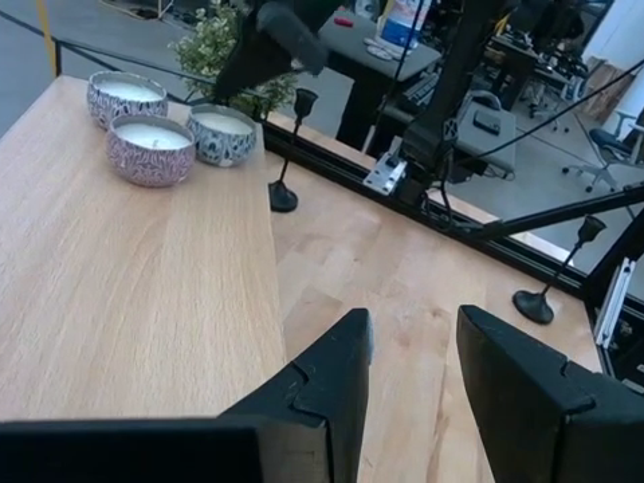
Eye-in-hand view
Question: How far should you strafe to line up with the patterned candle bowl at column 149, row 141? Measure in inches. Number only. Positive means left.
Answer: +7.0

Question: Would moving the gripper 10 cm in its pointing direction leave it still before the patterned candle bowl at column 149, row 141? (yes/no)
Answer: Yes.

